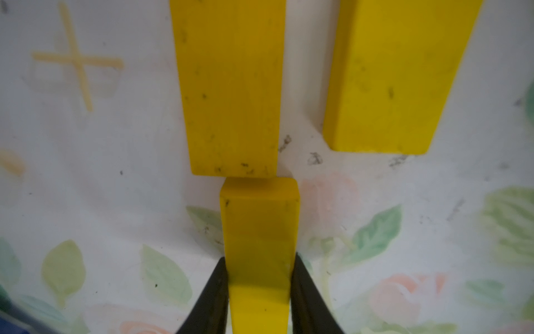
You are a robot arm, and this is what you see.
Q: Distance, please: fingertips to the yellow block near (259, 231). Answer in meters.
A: Looks like 0.034 meters.
